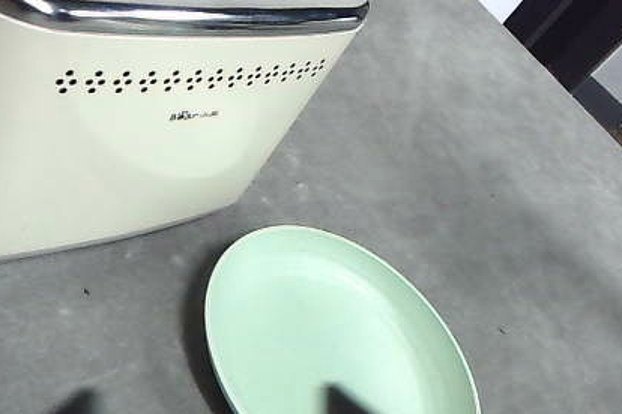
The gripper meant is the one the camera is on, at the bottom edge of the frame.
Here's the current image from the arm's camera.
Tell me which way, left or right, the TCP should go for the mint-green plate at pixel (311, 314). Answer: From what I can see, right.
Along the approach vector, what's the offset from the TCP to the toaster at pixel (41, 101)? Answer: About 178 mm along the axis.
left or right to line up w/ the toaster? Answer: It's left for the toaster.
Along the approach axis, how far is the mint-green plate ahead of the jaws? Answer: Estimated 323 mm.
